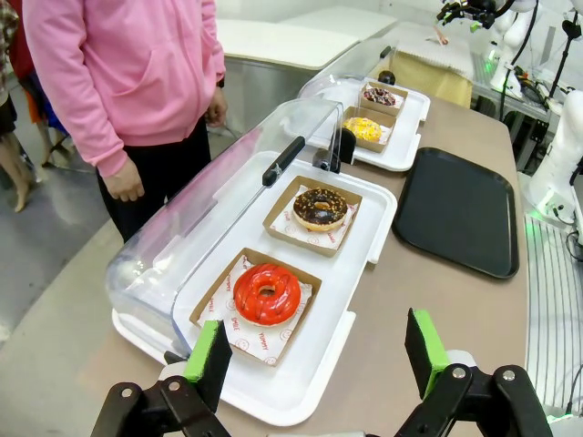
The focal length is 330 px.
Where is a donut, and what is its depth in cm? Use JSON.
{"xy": [266, 291], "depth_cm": 45.5}
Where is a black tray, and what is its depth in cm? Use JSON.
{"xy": [456, 213], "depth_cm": 61.7}
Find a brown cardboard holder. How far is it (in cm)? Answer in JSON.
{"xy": [352, 199], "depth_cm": 60.2}
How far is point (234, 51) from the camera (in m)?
1.229
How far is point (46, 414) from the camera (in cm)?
92.9
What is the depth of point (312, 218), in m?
0.556
